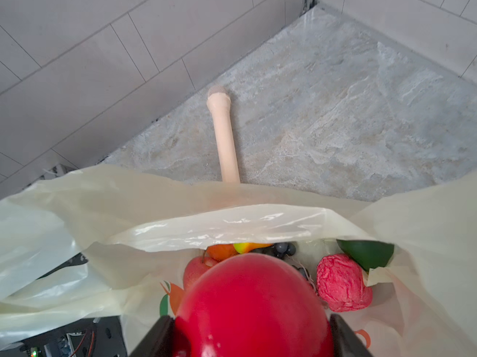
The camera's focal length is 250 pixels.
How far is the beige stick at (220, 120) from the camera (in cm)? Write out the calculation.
Real size ≈ 19.2 cm
Edges: (216, 85), (228, 182)
Size in pixels = √((228 - 216)² + (182 - 85)²) = 98 px
Distance from the camera = focal length · real size / size in pixels = 250 · 19.2 / 98 = 49.0 cm
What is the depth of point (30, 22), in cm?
37.7
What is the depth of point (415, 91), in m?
0.47
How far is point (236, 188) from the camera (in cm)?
44.4
